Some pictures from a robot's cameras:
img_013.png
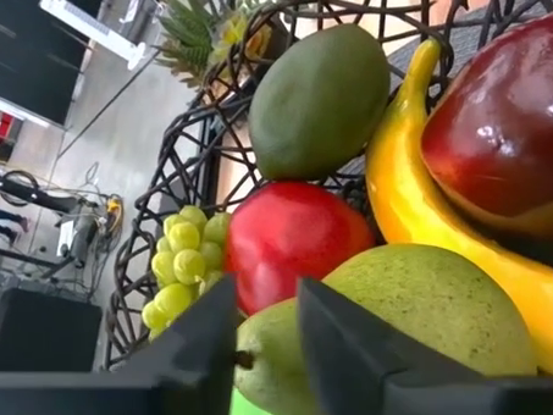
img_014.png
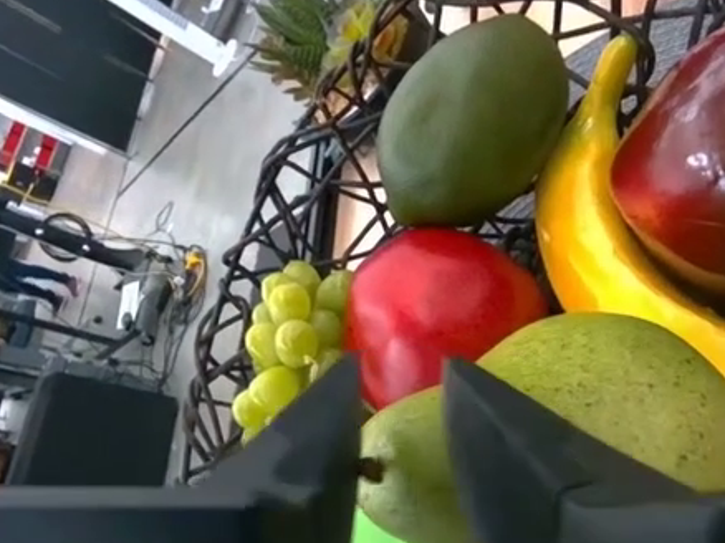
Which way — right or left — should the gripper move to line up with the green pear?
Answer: right
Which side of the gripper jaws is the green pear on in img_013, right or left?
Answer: right
